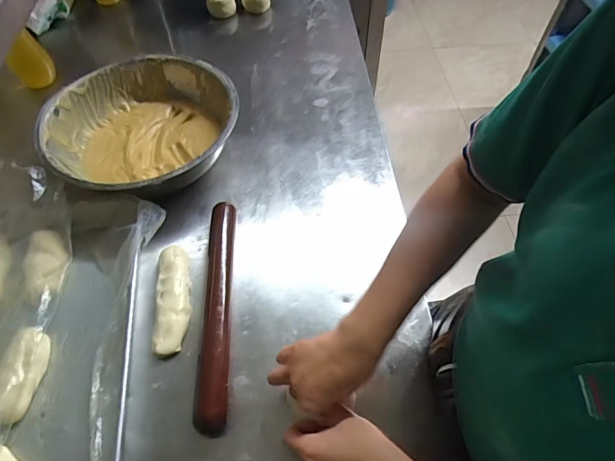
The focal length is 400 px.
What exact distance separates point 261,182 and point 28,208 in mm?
362

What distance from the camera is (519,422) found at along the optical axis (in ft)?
0.882

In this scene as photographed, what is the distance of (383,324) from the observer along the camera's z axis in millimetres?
403

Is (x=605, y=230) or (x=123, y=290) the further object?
(x=123, y=290)

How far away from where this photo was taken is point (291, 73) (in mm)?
850

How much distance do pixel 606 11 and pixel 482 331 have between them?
230 mm

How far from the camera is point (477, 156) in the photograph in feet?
1.158

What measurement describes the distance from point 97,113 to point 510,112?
72.9 centimetres

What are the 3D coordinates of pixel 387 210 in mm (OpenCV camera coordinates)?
(143, -35, 719)

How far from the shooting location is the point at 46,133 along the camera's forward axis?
0.675 m

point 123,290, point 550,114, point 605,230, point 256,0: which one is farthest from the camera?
point 256,0

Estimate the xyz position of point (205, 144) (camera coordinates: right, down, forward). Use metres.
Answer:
(-0.185, -0.155, 0.724)

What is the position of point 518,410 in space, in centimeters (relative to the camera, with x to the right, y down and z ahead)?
(14.1, 12.1, 26.8)

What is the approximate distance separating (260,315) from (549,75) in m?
0.438

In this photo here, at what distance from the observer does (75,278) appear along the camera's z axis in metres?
0.617

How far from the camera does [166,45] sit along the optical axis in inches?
47.87

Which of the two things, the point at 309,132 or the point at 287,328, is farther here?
the point at 309,132

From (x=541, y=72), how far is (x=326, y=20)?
0.812 m

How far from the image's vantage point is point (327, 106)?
0.799 meters

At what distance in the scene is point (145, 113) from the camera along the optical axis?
2.566 feet

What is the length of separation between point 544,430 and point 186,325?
1.441 ft

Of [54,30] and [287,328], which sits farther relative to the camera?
[54,30]

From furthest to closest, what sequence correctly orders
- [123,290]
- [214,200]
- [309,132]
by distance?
[309,132] → [214,200] → [123,290]
